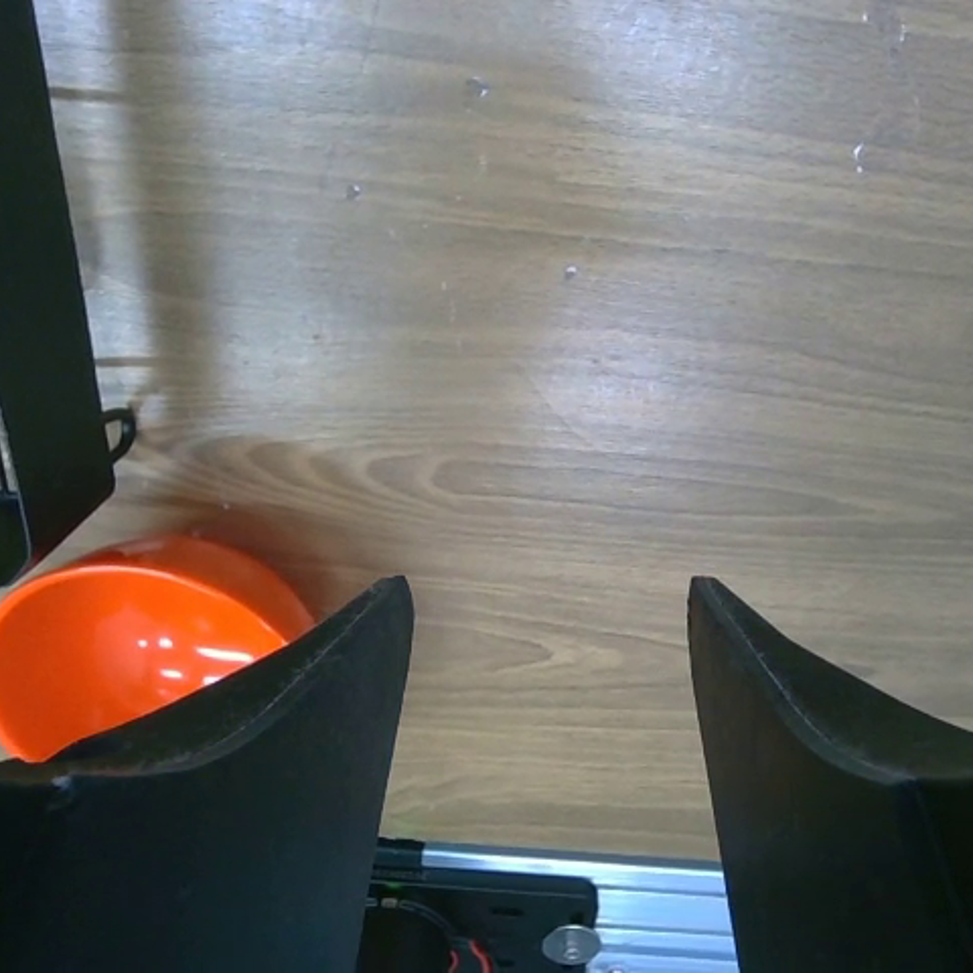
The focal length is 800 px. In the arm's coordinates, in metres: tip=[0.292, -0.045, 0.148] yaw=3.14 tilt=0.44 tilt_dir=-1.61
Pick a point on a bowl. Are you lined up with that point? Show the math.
Bowl: at (124, 629)
Going straight down, the gripper lands at: (553, 381)
Error right in the image: about -0.157 m
Error up in the image: about -0.081 m
Image right, in the arm's axes = (cos(yaw), sin(yaw)) = (cos(3.14), sin(3.14)) = (-1.000, 0.002)
Image up, in the arm's axes = (-sin(yaw), cos(yaw)) = (-0.002, -1.000)
Move = error right * image right + error up * image up = -0.157 * (-1.000, 0.002) + (-0.081) * (-0.002, -1.000) = (0.157, 0.081) m
Goal = tip + move = (0.292, -0.045) + (0.157, 0.081) = (0.449, 0.036) m
Length of the move = sqrt(0.157^2 + 0.081^2) = 0.177 m
Lined up (within 0.02 m)? 0.177 >= 0.02, so no
